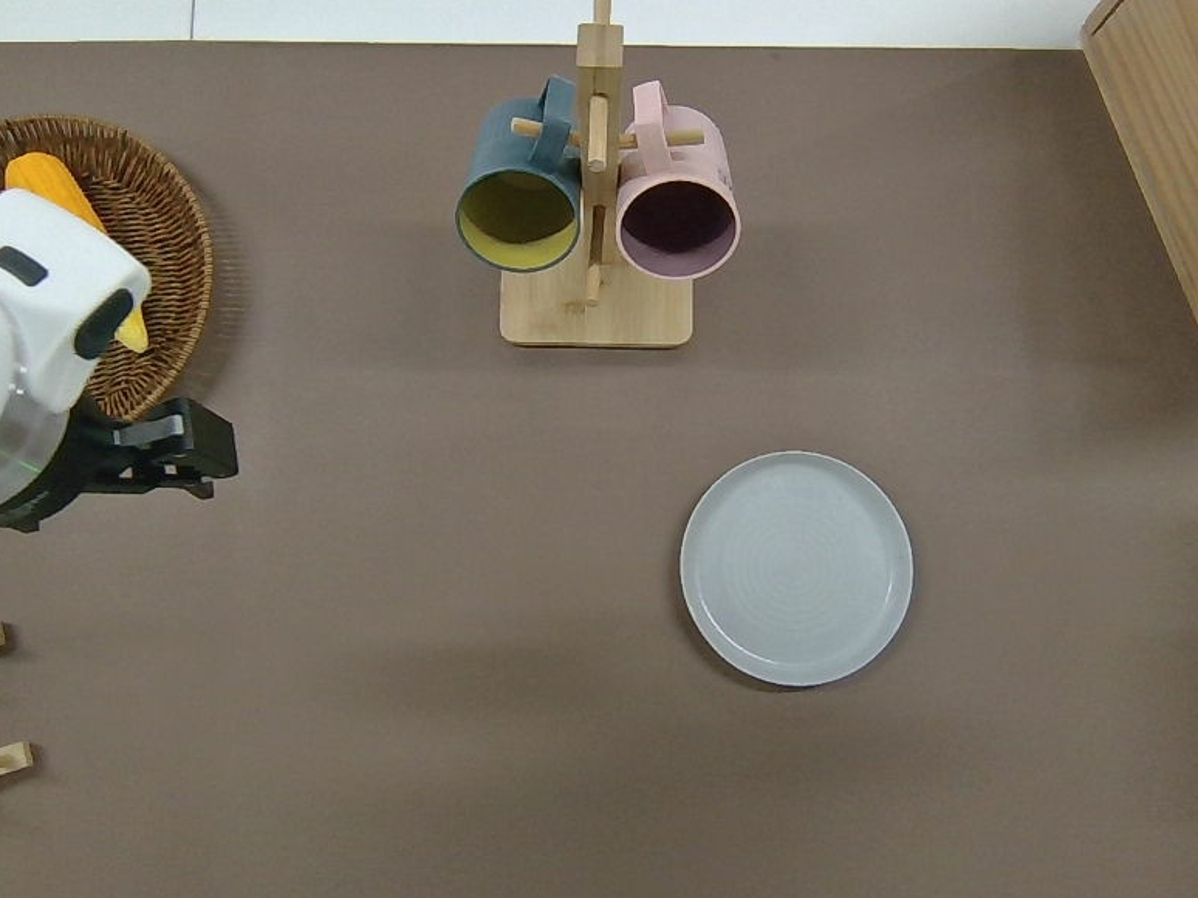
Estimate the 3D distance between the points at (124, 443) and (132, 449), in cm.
0.4
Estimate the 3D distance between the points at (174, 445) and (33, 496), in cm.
6.5
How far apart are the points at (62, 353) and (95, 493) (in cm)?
12.0
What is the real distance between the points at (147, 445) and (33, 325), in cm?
11.2
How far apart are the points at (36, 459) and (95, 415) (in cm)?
5.7
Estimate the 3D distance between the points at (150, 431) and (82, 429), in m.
0.044
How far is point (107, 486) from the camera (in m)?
0.500
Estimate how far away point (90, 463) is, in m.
0.460
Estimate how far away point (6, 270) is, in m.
0.401
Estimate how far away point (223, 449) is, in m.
0.539
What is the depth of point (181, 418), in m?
0.493
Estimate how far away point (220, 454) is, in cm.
52.3
